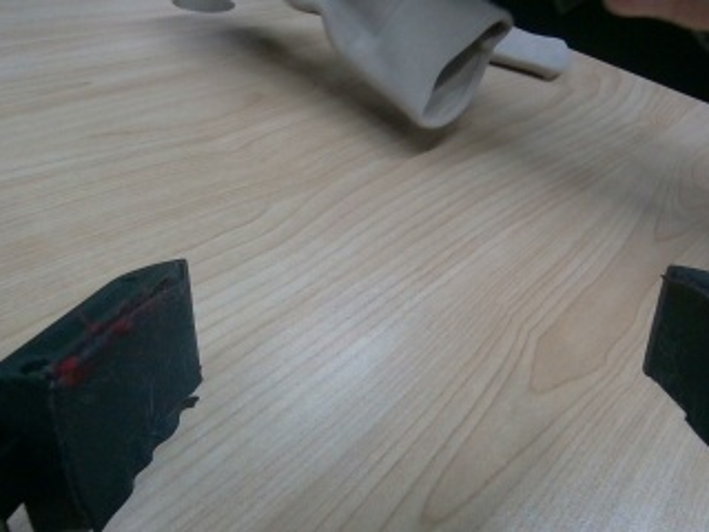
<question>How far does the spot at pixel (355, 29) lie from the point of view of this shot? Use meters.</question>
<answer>0.261 meters.</answer>
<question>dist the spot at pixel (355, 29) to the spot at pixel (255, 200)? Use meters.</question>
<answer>0.119 meters.</answer>
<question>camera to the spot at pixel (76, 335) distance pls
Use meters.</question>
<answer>0.064 meters.</answer>
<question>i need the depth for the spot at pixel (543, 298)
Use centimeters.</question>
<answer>18.9 centimeters.</answer>
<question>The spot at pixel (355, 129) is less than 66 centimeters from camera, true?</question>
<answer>Yes.</answer>
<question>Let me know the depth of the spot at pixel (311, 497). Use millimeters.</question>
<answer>124 millimeters.</answer>
